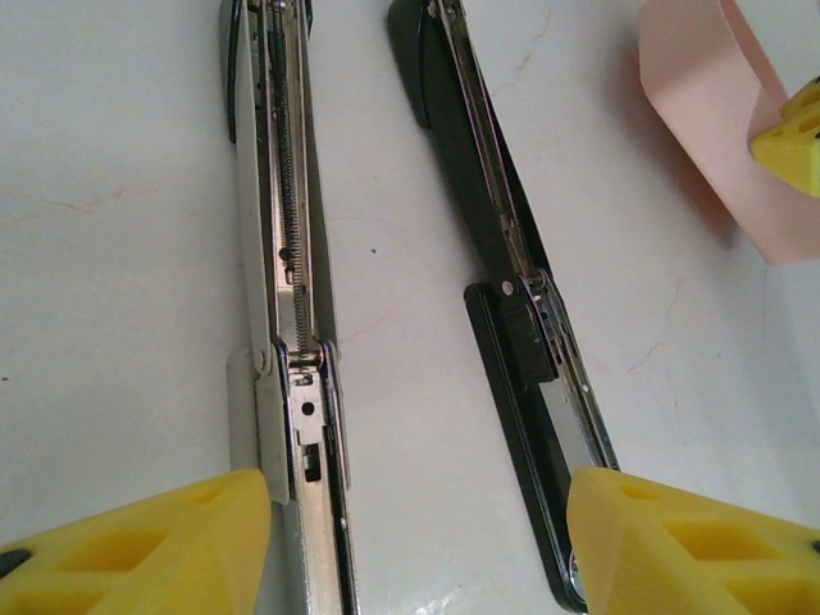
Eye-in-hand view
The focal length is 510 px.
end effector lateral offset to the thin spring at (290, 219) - Left by 1.6 in
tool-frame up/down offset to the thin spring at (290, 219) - Up by 1.1 in
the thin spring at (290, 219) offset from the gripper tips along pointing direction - 3.4 in
